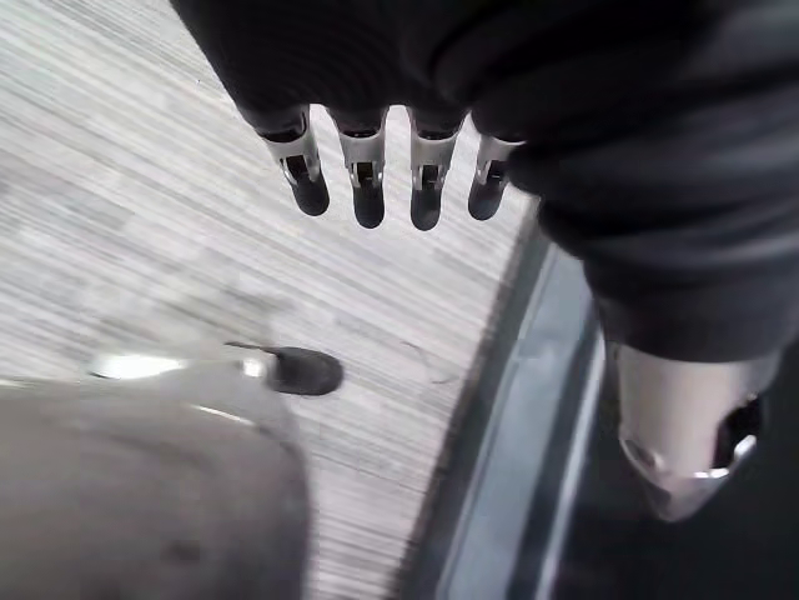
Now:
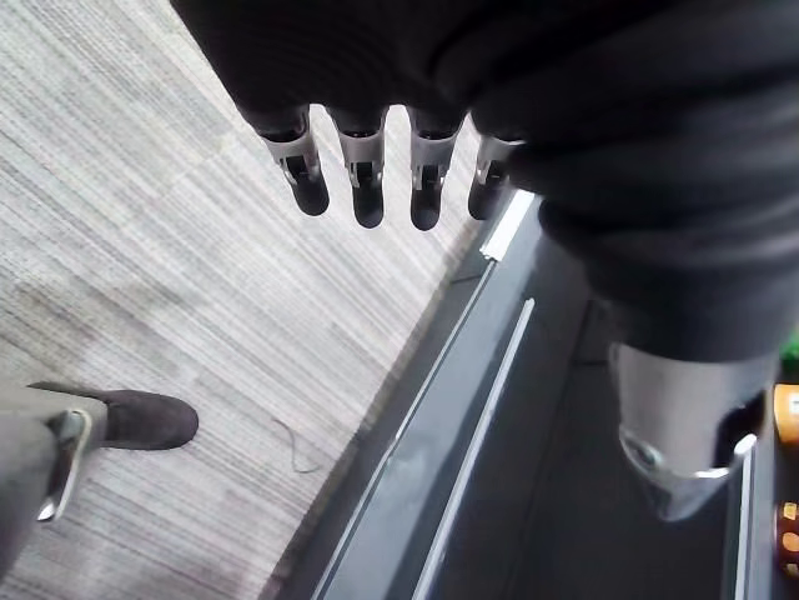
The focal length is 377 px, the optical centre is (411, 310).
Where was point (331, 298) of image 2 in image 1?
hidden
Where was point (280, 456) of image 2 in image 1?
[417, 372]
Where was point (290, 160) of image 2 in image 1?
on the gripper
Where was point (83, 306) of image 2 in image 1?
[238, 277]
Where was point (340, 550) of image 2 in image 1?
[488, 438]
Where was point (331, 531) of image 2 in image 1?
[477, 426]
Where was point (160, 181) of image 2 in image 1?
[260, 158]
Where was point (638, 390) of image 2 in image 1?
on the gripper
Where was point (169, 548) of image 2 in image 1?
[351, 452]
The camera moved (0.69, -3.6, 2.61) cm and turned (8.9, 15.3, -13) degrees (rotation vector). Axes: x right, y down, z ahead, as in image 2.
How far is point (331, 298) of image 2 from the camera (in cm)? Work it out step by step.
Match in image 1: hidden, so can't triangulate
Depth ~ 64.3 cm
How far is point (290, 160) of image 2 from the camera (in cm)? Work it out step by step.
Match in image 1: it moves with the camera, so can't triangulate
Depth ~ 13.2 cm
